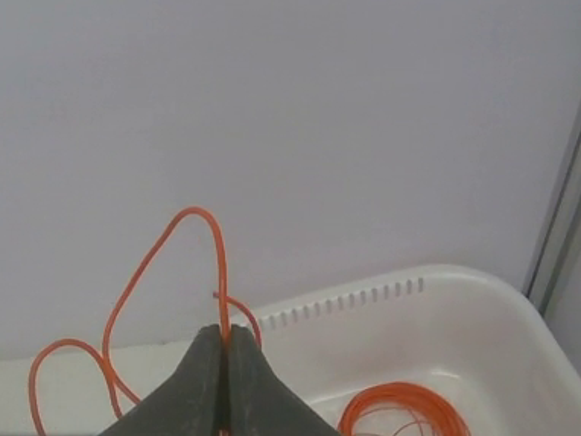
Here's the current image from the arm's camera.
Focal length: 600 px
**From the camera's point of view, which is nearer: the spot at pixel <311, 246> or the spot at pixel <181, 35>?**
The spot at pixel <181, 35>.

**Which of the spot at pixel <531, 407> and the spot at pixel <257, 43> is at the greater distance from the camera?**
The spot at pixel <531, 407>.

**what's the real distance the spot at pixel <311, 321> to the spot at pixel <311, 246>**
0.089 m.

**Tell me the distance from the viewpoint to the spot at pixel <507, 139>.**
0.587 m.

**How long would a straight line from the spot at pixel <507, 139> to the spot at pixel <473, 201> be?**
0.077 m.

